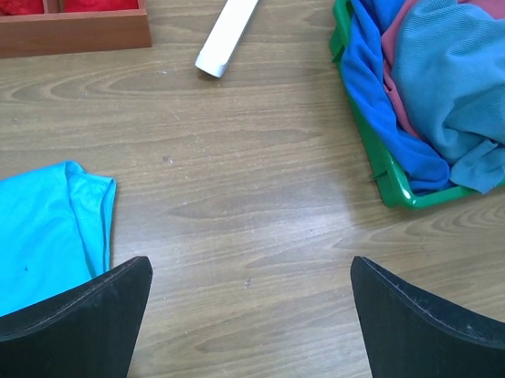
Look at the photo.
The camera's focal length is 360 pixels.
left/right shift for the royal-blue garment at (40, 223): Left 193mm.
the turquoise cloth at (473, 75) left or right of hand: Right.
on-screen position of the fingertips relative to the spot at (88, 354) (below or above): Above.
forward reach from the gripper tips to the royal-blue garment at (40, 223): 119mm.
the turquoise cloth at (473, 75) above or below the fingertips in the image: Above.
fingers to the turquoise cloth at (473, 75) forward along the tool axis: 224mm.
